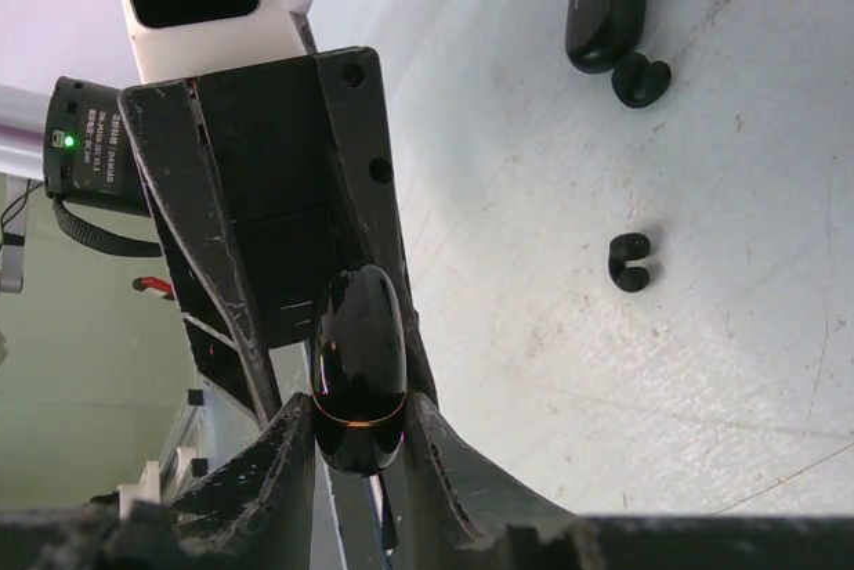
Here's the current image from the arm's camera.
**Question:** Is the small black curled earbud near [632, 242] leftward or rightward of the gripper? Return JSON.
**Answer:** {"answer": "right"}

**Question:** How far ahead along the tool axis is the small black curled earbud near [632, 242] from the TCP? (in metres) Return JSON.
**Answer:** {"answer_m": 0.117}

